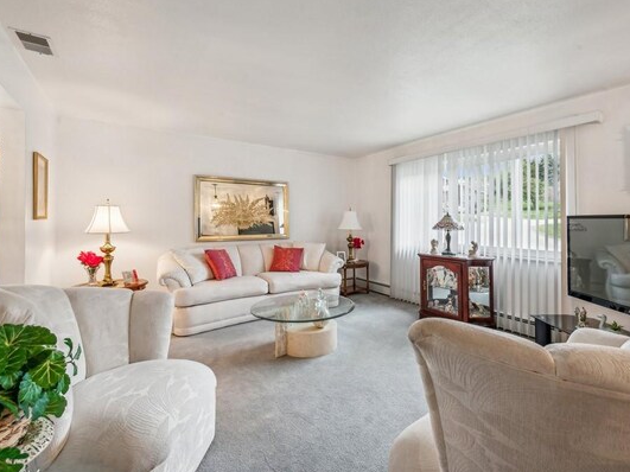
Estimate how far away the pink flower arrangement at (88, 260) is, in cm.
316.4
